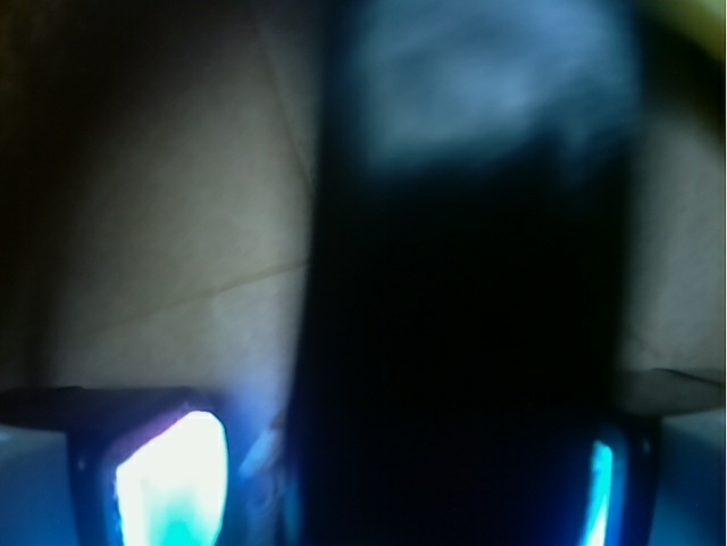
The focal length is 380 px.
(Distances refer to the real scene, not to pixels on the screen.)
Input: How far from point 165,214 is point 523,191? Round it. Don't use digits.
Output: seven centimetres
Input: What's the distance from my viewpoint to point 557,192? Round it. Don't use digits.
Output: seven centimetres
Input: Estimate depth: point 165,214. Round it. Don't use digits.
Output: seven centimetres
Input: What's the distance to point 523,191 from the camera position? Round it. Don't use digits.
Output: seven centimetres
